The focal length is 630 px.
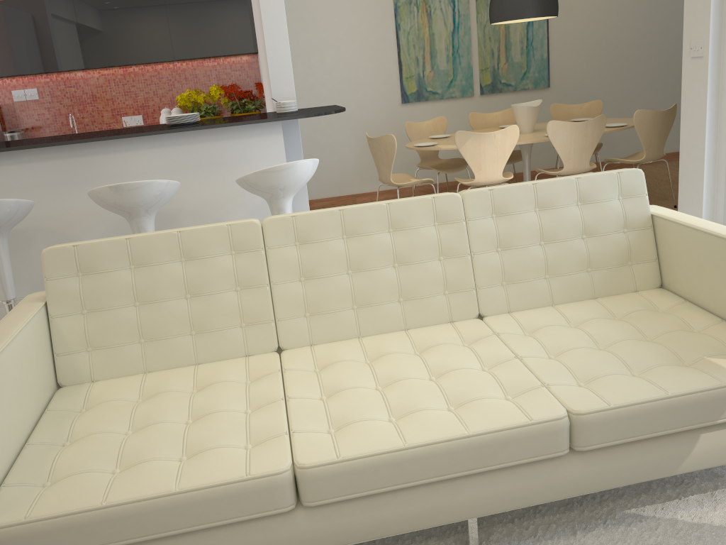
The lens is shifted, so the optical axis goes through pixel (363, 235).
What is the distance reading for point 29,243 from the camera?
3.56 m

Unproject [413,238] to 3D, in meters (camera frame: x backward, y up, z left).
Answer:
(-2.42, -0.01, -0.20)

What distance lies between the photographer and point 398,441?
1710mm

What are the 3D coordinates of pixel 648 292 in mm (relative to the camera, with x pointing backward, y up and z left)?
(-2521, -230, -1146)

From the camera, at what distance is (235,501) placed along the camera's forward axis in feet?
5.33

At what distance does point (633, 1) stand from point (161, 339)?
6.81 m

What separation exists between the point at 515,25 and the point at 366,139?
2060 mm

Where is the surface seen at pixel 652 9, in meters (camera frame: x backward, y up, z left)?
(-7.14, 2.56, -3.29)

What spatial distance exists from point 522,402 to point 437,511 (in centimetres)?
40

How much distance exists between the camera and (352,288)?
7.80 ft

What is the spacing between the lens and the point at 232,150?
3640 mm

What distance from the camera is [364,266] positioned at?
2.39m

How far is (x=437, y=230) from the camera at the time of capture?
2442mm

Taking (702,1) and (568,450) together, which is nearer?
(568,450)

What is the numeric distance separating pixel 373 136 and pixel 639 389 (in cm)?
534

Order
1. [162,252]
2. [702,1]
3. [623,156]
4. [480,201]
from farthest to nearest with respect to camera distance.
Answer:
[623,156] → [702,1] → [480,201] → [162,252]

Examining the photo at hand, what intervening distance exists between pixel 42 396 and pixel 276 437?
86 cm

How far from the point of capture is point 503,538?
190cm

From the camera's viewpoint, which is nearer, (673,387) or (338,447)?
(338,447)

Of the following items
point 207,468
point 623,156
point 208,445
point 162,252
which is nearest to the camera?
point 207,468

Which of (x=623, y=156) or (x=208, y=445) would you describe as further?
(x=623, y=156)

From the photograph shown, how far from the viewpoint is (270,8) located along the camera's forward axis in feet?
13.4

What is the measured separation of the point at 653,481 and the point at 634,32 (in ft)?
20.8
